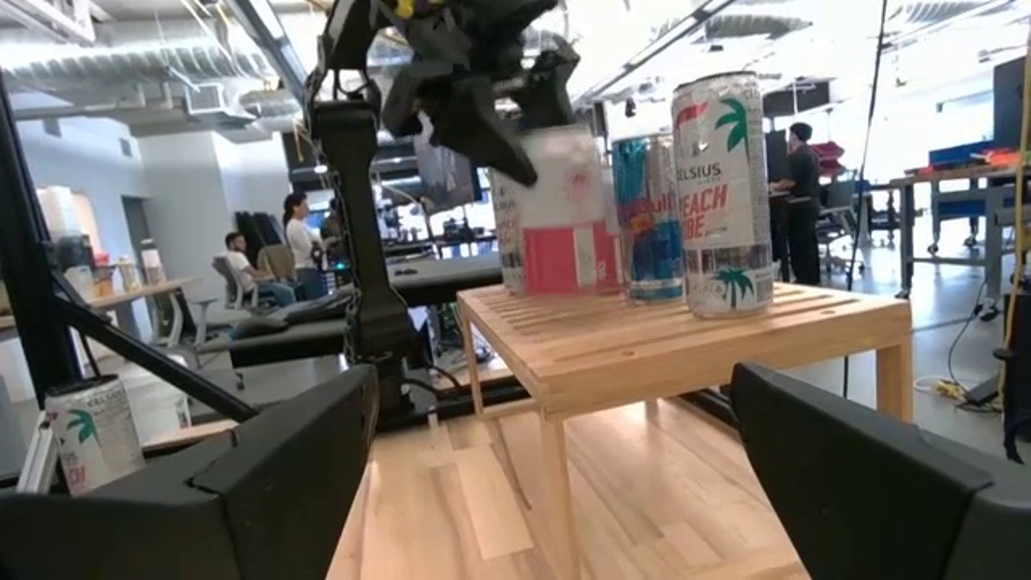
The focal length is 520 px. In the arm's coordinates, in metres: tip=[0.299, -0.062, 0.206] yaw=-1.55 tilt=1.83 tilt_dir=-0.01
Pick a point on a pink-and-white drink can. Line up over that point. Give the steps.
Pink-and-white drink can: at (563, 218)
Spot straight below the gripper: below the picture
Error right in the picture ≈ 0.029 m
Error up in the picture ≈ 0.255 m
Picture right, in the arm's axes = (cos(yaw), sin(yaw)) = (cos(-1.55), sin(-1.55)) = (0.021, -1.000)
Picture up, in the arm's axes = (-sin(yaw), cos(yaw)) = (1.000, 0.021)
Move = error right * picture right + error up * picture up = 0.029 * (0.021, -1.000) + 0.255 * (1.000, 0.021) = (0.256, -0.024) m
Target = tip + move = (0.299, -0.062) + (0.256, -0.024) = (0.555, -0.086) m
Length of the move = sqrt(0.256^2 + (-0.024)^2) = 0.257 m
Lined up to begin with (within 0.02 m)? 0.257 >= 0.02, so no
